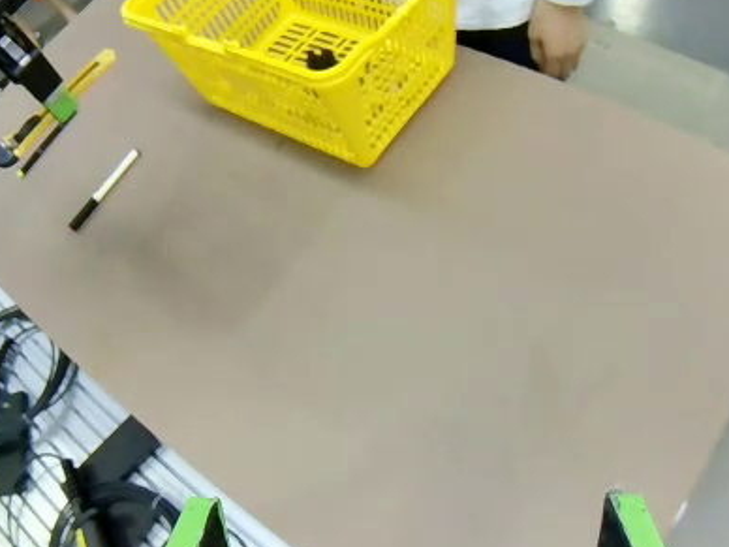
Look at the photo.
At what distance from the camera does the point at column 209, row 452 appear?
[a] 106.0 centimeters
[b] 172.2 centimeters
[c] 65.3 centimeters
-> [c]
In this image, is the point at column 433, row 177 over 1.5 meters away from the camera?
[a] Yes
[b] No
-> [b]
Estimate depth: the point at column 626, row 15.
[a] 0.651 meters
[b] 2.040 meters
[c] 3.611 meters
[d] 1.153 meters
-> [b]
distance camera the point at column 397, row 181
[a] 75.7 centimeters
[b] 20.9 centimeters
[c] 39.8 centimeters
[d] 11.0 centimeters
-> [a]
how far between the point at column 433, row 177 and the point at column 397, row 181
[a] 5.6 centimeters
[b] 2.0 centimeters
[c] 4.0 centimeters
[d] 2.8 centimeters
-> [c]
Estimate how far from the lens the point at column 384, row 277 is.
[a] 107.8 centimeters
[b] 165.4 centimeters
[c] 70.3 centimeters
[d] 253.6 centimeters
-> [c]
